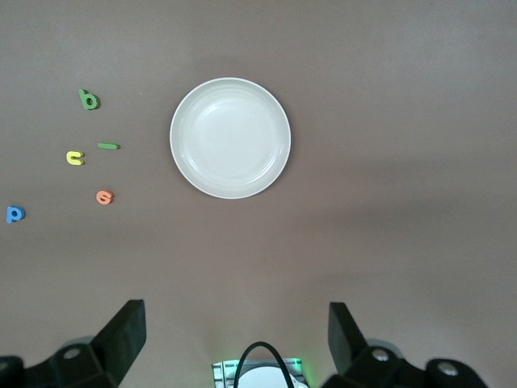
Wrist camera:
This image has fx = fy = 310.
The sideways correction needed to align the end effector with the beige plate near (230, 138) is 3.7 centimeters left.
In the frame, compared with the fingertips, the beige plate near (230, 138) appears higher.
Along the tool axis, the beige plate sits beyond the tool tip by 38.6 centimeters.
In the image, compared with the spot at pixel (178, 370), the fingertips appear higher.
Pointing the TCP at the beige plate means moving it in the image up.
